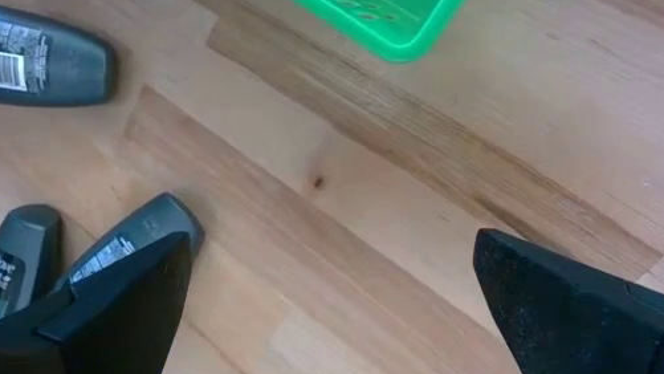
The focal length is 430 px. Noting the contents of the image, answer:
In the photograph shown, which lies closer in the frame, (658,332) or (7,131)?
(658,332)

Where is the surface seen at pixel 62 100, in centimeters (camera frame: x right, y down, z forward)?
(-12.1, -3.9, 18.6)

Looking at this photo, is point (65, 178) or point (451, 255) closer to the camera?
point (451, 255)

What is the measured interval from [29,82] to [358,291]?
6.68 inches

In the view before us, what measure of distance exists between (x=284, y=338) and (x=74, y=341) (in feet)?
0.494

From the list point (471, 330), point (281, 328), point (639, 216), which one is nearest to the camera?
point (639, 216)

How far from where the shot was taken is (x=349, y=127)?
171 millimetres

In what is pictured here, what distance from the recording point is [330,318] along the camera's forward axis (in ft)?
0.627

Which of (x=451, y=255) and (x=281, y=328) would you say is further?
(x=281, y=328)

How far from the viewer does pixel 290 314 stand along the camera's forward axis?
196 millimetres

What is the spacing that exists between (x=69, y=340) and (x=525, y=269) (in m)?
0.082

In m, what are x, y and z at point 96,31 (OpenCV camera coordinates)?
(-0.112, -0.074, 0.196)

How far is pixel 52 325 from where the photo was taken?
0.194 feet

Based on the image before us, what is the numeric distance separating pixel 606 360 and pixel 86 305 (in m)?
0.083

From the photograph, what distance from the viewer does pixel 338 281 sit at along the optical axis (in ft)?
0.612

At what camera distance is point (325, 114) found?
6.80 inches

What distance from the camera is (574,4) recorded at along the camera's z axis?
0.142m

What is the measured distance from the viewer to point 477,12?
0.151 m

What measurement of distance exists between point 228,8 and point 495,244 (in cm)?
13.9

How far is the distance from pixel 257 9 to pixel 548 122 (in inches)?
4.59

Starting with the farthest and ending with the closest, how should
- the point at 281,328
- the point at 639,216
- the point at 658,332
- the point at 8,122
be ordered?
the point at 8,122, the point at 281,328, the point at 639,216, the point at 658,332

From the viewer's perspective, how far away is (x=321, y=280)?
0.189 meters

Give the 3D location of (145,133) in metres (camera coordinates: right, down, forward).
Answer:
(-0.088, -0.025, 0.199)
